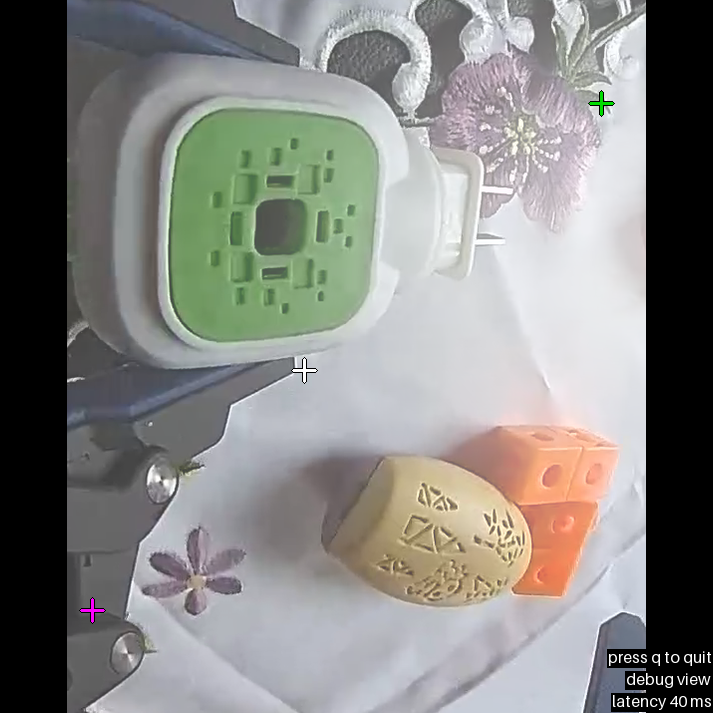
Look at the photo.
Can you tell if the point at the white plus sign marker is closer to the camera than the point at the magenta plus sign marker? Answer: no
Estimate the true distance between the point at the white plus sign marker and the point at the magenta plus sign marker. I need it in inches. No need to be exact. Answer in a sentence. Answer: The distance from the point at the white plus sign marker to the point at the magenta plus sign marker is 3 inches.
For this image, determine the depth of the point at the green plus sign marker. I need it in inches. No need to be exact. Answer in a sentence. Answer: Seen from the camera, the point at the green plus sign marker lies at a depth of 6 inches.
